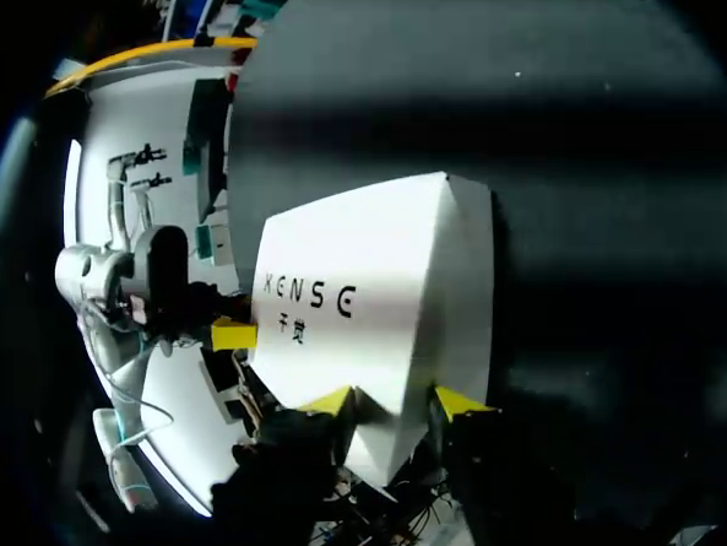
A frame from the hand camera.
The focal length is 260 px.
camera-to-pixel (x=293, y=156) distance: 28.6 cm
camera-to-pixel (x=281, y=276) distance: 18.6 cm
camera-to-pixel (x=244, y=247) distance: 54.1 cm
camera-to-pixel (x=497, y=111) distance: 10.6 cm
camera-to-pixel (x=368, y=365) distance: 10.3 cm
camera-to-pixel (x=265, y=363) distance: 19.2 cm
pixel (x=220, y=258) depth estimate: 244.8 cm
